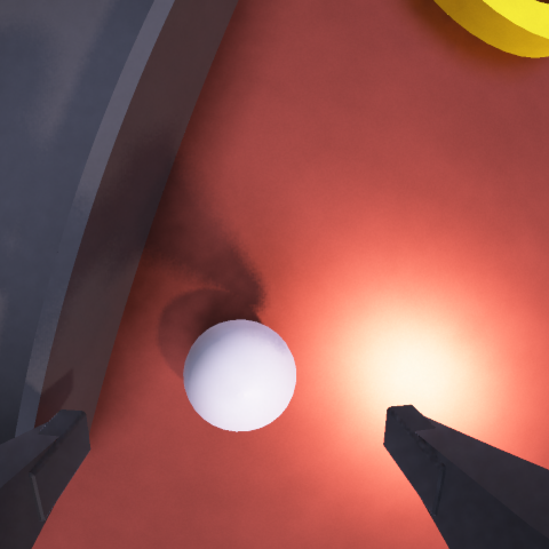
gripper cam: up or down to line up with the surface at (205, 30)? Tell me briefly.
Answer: Up, in the camera frame.
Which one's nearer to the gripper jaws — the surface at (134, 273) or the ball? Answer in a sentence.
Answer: Closer one's the ball.
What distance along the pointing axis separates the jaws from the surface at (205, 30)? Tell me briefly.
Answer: Still 1.4 inches.
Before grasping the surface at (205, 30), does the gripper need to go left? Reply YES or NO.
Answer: YES.
